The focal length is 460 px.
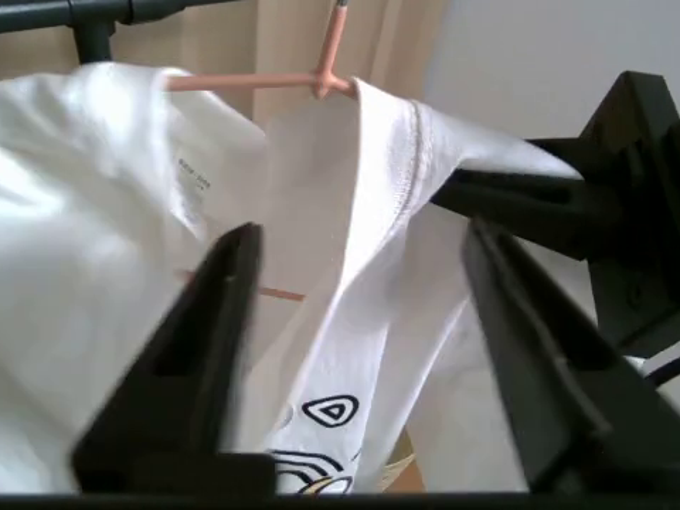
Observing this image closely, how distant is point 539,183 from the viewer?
159 millimetres

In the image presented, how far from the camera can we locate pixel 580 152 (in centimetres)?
17.8

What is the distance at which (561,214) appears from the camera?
0.514 feet

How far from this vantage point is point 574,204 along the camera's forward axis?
158 millimetres

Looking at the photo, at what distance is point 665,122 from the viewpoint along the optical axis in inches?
6.79
